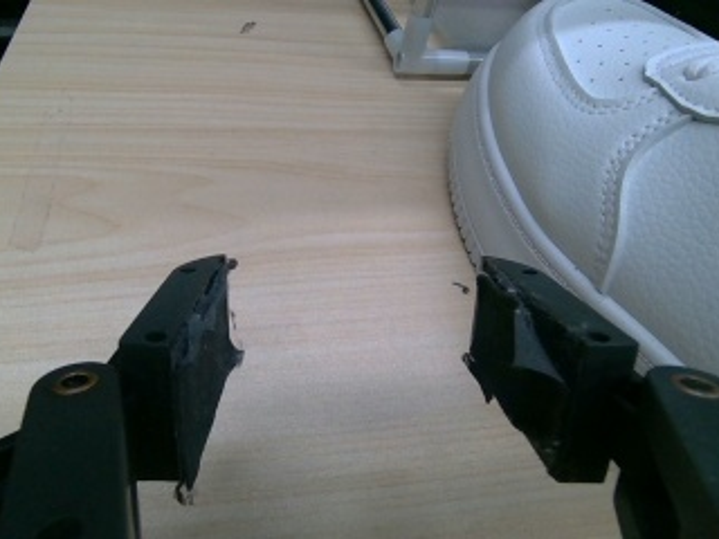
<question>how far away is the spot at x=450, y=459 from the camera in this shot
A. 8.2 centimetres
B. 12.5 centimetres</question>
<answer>B. 12.5 centimetres</answer>
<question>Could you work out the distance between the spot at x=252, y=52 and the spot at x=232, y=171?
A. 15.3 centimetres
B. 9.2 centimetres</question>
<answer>B. 9.2 centimetres</answer>
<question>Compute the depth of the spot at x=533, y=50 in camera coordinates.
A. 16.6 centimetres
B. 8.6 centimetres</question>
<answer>A. 16.6 centimetres</answer>
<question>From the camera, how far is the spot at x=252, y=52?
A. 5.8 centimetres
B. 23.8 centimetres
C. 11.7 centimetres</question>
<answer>B. 23.8 centimetres</answer>
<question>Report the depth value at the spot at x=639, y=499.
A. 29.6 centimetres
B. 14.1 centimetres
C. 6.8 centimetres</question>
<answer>C. 6.8 centimetres</answer>
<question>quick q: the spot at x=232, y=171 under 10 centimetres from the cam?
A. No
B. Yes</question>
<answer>A. No</answer>
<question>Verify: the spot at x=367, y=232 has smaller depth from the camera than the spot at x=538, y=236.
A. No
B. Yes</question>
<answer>A. No</answer>
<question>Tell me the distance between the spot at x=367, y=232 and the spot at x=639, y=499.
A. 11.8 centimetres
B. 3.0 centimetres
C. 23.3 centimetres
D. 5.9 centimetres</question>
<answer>A. 11.8 centimetres</answer>
